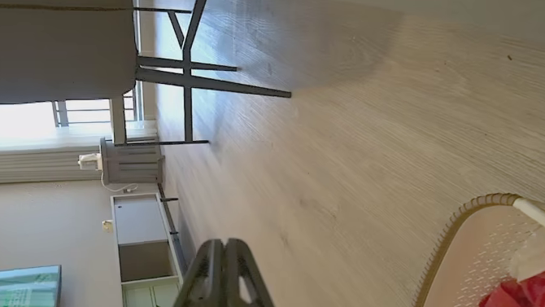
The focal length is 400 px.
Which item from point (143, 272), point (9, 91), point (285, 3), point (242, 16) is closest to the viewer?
point (9, 91)

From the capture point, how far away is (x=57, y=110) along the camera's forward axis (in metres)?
3.454

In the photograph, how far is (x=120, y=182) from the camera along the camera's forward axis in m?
3.514

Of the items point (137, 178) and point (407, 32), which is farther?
point (137, 178)

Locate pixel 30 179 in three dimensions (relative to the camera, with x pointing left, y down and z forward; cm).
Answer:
(223.1, 23.3, 347.3)

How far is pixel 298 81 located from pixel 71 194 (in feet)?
10.038

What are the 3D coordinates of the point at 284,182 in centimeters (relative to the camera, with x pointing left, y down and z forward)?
(-3.3, 8.6, 118.7)

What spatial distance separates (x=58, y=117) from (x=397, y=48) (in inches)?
137.58

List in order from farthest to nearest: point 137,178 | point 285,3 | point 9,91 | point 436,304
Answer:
point 137,178 > point 285,3 > point 9,91 > point 436,304

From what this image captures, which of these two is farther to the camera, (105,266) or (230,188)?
(105,266)

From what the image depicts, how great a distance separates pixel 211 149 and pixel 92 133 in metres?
2.144

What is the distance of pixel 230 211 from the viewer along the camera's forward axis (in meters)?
1.714

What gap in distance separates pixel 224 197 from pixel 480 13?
1618mm

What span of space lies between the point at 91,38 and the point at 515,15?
0.850 meters

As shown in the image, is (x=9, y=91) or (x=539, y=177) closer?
(x=539, y=177)

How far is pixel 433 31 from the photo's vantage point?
642 mm

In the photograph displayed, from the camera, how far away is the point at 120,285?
2039 millimetres

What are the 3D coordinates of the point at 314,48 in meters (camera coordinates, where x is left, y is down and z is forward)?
(-0.094, -0.242, 0.977)

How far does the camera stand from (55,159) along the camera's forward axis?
3481mm

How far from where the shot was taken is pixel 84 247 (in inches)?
110.04

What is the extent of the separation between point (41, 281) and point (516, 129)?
2.681 metres

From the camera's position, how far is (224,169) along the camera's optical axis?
5.742 feet

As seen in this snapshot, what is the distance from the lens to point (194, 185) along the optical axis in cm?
237.3
